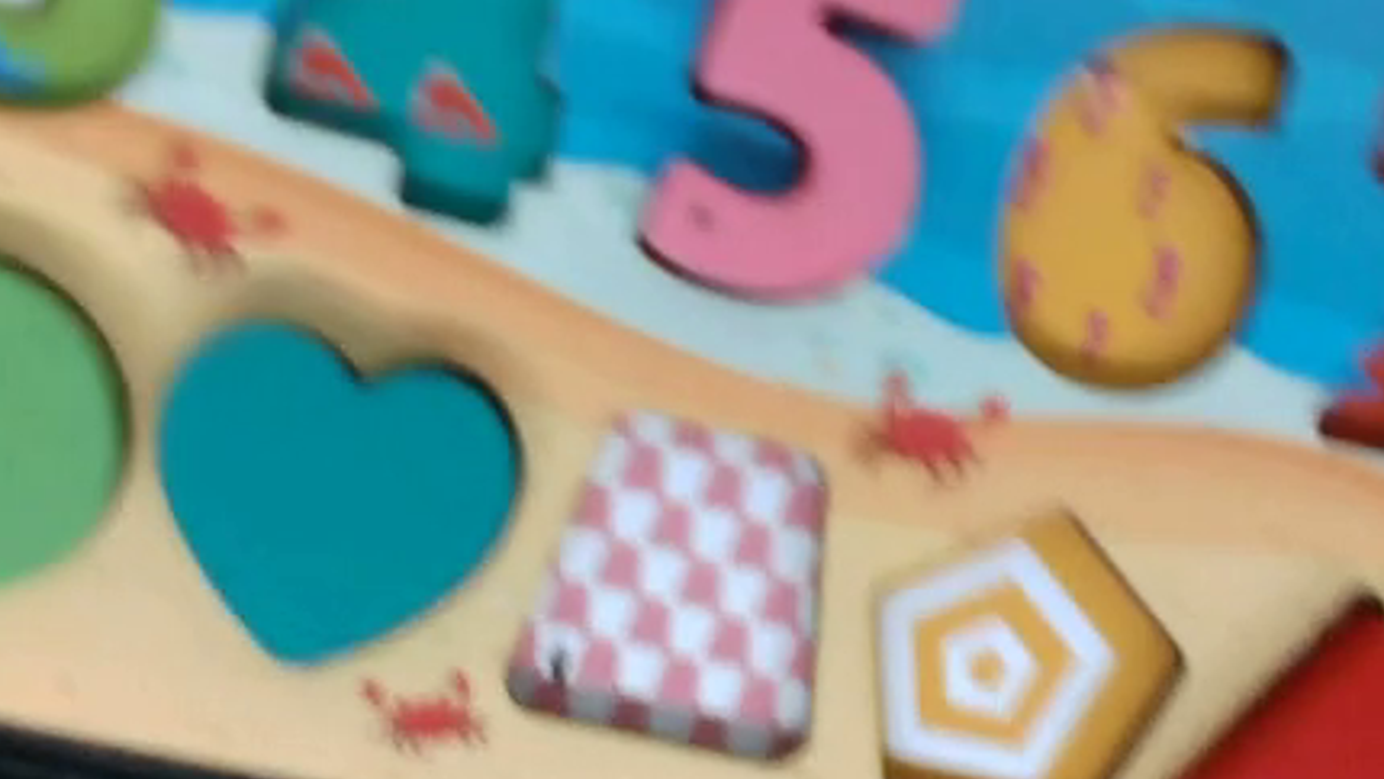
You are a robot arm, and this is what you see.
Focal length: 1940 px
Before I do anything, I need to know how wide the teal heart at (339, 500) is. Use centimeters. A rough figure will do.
3 cm.

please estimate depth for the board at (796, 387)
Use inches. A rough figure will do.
8 in.

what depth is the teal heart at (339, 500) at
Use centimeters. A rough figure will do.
20 cm.

